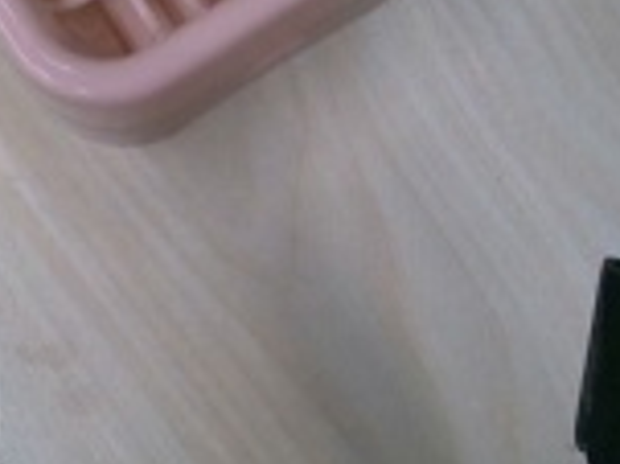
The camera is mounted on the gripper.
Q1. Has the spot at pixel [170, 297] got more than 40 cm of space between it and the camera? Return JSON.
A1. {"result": false}

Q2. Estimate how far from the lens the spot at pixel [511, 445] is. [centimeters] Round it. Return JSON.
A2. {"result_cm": 18}

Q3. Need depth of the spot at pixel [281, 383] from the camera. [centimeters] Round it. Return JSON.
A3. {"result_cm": 18}

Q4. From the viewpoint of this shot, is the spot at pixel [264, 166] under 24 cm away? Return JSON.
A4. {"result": true}

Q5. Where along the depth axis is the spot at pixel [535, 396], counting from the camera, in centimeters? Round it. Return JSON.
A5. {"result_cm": 18}

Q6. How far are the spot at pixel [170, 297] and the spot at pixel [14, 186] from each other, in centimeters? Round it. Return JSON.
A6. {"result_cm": 4}

